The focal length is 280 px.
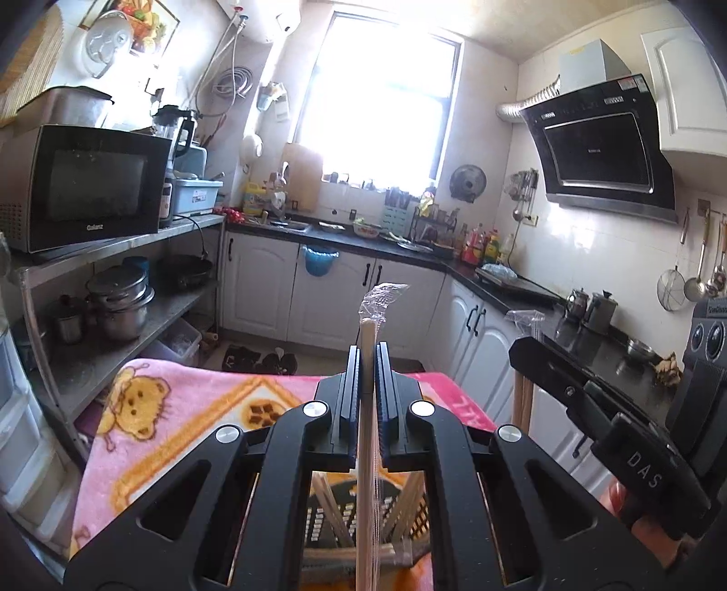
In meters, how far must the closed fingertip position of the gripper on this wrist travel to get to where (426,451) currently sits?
0.068

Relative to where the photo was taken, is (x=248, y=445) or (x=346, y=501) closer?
(x=248, y=445)

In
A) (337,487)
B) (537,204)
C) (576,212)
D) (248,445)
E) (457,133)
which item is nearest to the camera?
(248,445)

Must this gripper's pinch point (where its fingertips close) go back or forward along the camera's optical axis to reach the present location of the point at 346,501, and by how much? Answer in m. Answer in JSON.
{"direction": "forward", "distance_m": 0.093}

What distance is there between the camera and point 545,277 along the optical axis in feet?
4.632

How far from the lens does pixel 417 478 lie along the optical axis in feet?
0.811

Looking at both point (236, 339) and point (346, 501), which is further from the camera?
point (236, 339)

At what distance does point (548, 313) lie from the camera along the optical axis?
101.6 centimetres

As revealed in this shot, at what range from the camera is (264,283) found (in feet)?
4.868

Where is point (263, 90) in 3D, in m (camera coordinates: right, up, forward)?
(-0.659, 1.314, 1.421)

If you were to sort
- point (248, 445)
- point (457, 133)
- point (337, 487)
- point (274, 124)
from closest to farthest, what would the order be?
point (248, 445) < point (337, 487) < point (274, 124) < point (457, 133)

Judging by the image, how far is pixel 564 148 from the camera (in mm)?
1045

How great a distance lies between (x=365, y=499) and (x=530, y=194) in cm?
204.7

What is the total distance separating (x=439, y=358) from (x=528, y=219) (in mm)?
1125

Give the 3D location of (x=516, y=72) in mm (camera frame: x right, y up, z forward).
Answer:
(1384, 1962, 1664)

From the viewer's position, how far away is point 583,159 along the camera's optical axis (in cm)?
95.1

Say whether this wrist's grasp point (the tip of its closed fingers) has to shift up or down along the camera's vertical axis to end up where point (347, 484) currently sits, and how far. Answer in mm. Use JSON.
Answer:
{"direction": "down", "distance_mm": 147}

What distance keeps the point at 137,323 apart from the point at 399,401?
974mm

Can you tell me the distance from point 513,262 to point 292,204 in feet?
5.199

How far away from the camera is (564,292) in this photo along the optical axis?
4.091 ft

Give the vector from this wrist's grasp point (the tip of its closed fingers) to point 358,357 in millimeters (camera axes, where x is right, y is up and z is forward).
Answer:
(-2, 8, -20)

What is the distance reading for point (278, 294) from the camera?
4.955 feet

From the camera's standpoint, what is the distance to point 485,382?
101.6 centimetres

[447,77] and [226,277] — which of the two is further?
[447,77]

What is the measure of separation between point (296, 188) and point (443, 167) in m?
1.089

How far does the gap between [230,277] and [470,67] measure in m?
2.444

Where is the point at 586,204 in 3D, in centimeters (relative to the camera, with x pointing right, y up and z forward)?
(116.2, 44.4, 106.1)
